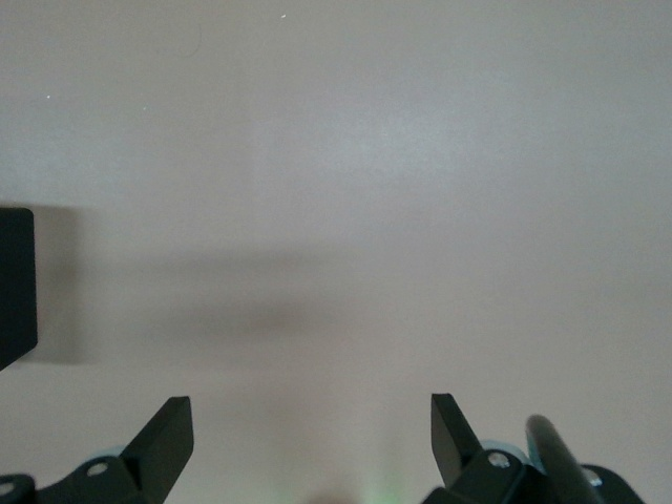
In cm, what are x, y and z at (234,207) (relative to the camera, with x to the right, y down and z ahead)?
(-15.7, -7.0, 61.4)

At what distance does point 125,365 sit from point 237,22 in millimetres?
554

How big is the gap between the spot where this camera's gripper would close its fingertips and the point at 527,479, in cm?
8.7

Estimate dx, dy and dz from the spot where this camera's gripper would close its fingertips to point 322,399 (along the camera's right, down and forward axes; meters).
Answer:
(-0.015, 0.179, 0.499)

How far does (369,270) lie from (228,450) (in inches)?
15.15

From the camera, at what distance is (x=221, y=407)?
0.663m

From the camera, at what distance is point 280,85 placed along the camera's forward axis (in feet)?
1.926

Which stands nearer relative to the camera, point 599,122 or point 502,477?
point 502,477

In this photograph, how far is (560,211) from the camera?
619mm

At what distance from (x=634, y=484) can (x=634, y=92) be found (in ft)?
2.112

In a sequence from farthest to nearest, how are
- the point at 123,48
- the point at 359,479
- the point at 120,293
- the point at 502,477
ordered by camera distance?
the point at 359,479 → the point at 120,293 → the point at 123,48 → the point at 502,477

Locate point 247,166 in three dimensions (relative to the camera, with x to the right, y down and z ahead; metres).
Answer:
(-0.136, -0.130, 0.604)

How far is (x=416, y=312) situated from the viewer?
64.1 centimetres

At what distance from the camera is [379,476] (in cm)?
68.5

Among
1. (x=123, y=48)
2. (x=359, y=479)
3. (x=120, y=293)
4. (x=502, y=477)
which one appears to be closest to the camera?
(x=502, y=477)

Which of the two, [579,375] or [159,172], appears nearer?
[159,172]

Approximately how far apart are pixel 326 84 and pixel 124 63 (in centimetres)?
29.2

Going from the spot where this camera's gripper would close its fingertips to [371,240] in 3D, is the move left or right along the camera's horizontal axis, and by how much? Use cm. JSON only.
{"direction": "right", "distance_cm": 6.0}

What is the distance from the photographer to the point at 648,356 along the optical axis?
2.151 feet

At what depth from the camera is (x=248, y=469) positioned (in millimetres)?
681

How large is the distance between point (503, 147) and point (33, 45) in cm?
69.6

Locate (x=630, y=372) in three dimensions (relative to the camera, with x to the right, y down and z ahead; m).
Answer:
(0.479, 0.195, 0.660)

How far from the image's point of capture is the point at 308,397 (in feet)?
2.171

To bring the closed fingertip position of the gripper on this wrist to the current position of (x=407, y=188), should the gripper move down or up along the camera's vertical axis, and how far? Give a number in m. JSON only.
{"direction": "up", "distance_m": 0.158}

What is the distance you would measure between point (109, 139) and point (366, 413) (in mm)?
583

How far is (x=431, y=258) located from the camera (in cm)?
62.8

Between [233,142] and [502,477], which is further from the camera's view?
[233,142]
